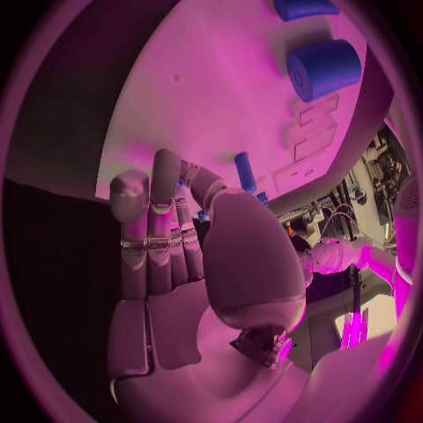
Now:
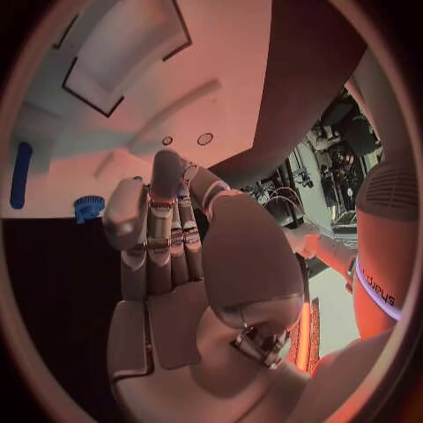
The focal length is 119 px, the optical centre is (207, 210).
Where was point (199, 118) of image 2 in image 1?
[311, 162]
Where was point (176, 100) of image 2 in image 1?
[308, 155]
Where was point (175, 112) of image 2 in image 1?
[305, 160]
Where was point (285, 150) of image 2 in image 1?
[343, 172]
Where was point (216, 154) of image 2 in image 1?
[306, 180]
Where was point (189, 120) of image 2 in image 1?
[307, 163]
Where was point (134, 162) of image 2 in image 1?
[269, 182]
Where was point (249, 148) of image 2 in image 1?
[323, 175]
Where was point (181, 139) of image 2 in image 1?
[298, 172]
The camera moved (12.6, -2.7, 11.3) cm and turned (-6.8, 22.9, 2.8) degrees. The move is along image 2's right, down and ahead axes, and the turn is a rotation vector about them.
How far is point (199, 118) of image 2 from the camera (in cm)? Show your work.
In image 1: (311, 162)
Lens distortion: too large to triangulate
Depth ≈ 11.3 cm
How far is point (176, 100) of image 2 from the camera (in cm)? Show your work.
In image 1: (308, 155)
Lens distortion: too large to triangulate
Depth ≈ 8.6 cm
